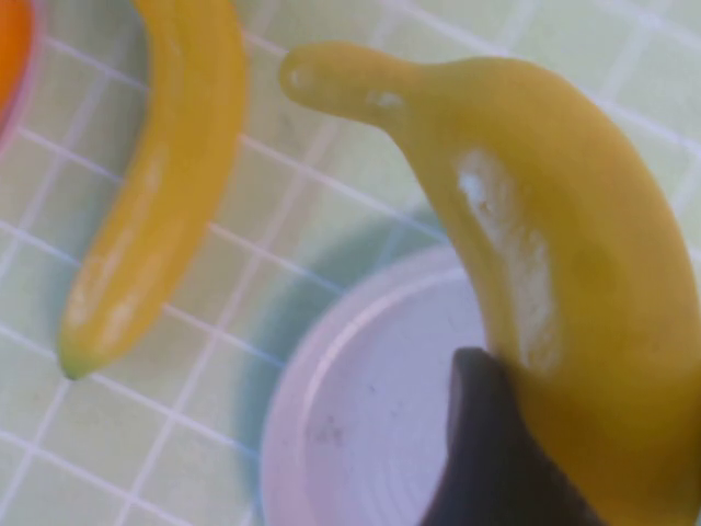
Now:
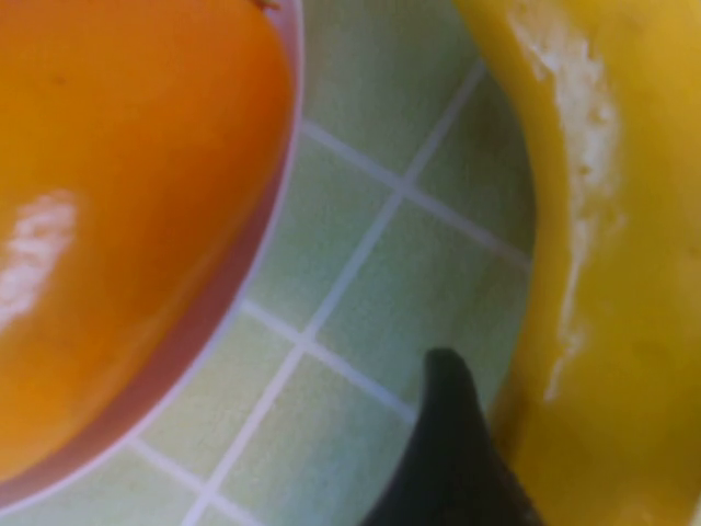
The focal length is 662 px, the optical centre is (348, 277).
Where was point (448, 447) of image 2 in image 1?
on the gripper
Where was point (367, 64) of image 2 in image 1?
[82, 29]
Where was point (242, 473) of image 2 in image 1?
[39, 256]
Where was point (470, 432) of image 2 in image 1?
on the gripper
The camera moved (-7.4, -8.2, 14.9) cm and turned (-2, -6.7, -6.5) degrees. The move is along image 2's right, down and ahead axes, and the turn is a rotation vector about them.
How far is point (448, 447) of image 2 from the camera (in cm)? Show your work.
Match in image 1: it moves with the camera, so can't triangulate
Depth by eye ~ 8.3 cm
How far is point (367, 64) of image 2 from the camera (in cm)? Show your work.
Match in image 1: (82, 29)
Lens distortion: small
Corrected for the turn = (82, 29) rotated by (2, 6.7, 6.5) degrees = (195, -12)
Disparity in x = 195 - 367 = -172 px
Pixels from centre = 195 - 348 = -153 px
Depth = (focal length * move right - pixels from centre * move ahead) / disparity = (662 * (-7.4) - (-153) * 14.9) / (-172) = (-4898.8 - (-2279.7)) / (-172) = -2619.1 / (-172) = 15.2 cm
